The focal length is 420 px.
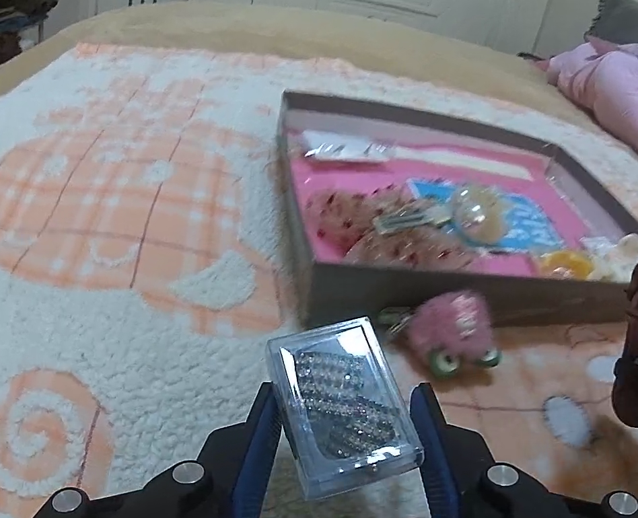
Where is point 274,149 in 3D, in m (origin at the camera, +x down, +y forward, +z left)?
(-0.087, 0.322, 0.036)

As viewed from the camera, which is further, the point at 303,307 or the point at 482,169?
the point at 482,169

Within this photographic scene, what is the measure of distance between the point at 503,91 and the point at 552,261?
0.676 meters

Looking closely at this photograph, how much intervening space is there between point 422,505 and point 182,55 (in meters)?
0.619

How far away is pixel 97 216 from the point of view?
0.223 m

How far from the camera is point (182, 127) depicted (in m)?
0.330

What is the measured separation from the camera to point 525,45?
97.02 inches

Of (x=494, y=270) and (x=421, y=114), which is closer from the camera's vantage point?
(x=494, y=270)

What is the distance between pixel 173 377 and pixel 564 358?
19.7 centimetres

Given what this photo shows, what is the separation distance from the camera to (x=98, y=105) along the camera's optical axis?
0.356 meters

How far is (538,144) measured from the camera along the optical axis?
38.8 cm

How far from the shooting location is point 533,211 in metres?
0.320

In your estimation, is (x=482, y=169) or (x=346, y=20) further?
(x=346, y=20)

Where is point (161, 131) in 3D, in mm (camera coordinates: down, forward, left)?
(-108, 319, 132)

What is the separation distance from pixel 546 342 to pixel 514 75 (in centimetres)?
114.0

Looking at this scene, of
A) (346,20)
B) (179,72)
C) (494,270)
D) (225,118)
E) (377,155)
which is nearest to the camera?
(494,270)

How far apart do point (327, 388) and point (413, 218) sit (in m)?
0.135

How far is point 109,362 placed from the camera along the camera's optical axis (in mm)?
149

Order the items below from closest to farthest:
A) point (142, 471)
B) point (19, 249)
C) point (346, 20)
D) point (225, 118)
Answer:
point (142, 471), point (19, 249), point (225, 118), point (346, 20)

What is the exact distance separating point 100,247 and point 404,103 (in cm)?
39.7

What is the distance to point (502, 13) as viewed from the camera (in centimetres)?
231.6

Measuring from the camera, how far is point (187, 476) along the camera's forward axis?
0.235 feet

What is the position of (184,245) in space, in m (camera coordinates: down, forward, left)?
(-0.008, 0.216, 0.072)
